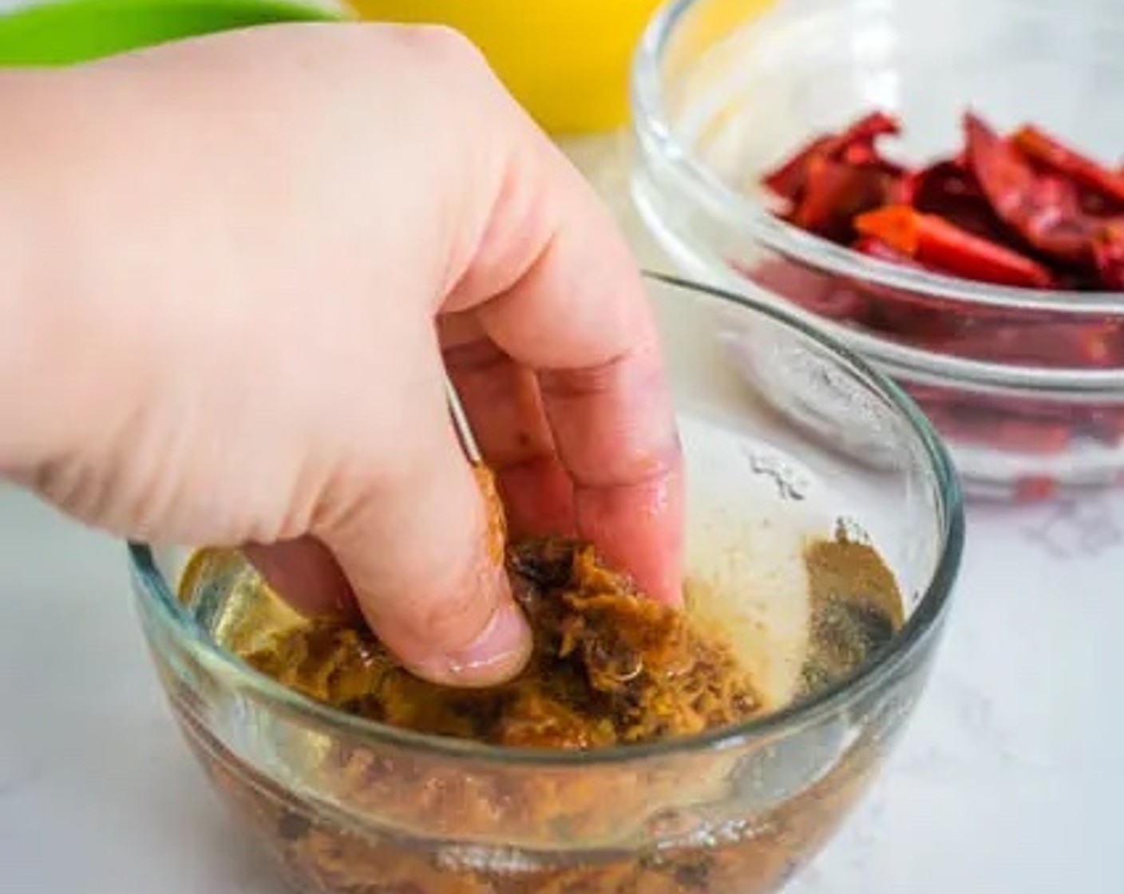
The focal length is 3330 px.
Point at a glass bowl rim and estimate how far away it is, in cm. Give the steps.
Pixel: (683, 745)
Edges: (195, 656), (959, 538)
Apparent size = √((959 - 195)² + (656 - 538)²) = 773 px
True size ≈ 13.0 cm
Depth = focal length · true size / apparent size = 3330 · 13.0 / 773 = 56.0 cm
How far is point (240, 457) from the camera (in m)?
0.498
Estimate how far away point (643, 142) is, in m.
0.750
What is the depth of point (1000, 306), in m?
0.691
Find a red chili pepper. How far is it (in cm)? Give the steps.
Pixel: (951, 247)
Edges: (859, 216), (1052, 281)
Apparent size = √((1052 - 859)² + (281 - 216)²) = 204 px
True size ≈ 4.5 cm
Depth = focal length · true size / apparent size = 3330 · 4.5 / 204 = 73.5 cm
